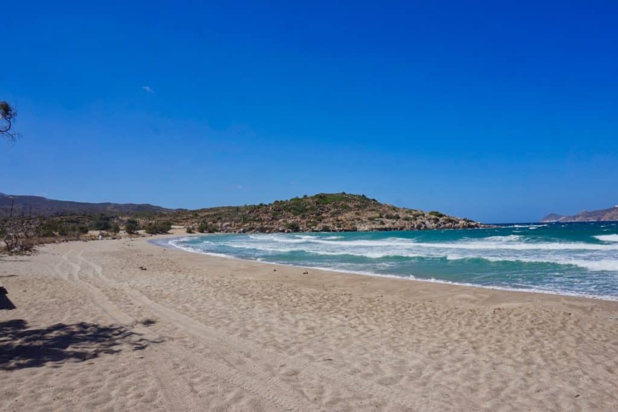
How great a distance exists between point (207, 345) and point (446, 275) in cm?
1166

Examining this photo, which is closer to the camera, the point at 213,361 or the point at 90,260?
the point at 213,361

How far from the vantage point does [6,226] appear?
24.3m

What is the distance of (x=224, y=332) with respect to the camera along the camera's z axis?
663cm

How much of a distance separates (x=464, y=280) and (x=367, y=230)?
49815 millimetres

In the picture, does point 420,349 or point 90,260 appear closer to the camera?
point 420,349

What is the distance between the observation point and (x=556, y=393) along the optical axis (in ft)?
14.7

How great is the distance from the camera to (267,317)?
7.90 m

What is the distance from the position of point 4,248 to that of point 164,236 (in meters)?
29.9

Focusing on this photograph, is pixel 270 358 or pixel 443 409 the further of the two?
pixel 270 358

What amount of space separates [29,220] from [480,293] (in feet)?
110

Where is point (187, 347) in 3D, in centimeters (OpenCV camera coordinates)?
(-188, 220, 578)

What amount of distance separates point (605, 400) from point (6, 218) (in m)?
33.1

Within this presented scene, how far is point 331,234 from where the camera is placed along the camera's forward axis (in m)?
54.3

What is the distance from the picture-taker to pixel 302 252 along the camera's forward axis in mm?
26234

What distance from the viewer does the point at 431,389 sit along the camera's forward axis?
14.8ft

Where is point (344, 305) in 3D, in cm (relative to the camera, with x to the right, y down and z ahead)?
(90, 249, 927)

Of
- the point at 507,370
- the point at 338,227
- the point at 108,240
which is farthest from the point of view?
the point at 338,227

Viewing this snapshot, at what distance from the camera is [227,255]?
24.8 metres

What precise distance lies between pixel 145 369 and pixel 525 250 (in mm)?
25574

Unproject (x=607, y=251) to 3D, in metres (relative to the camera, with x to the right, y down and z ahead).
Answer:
(18.00, 2.71, 22.41)

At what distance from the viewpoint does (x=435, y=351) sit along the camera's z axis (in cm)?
583

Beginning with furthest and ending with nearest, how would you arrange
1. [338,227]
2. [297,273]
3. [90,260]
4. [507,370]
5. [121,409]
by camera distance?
[338,227]
[90,260]
[297,273]
[507,370]
[121,409]
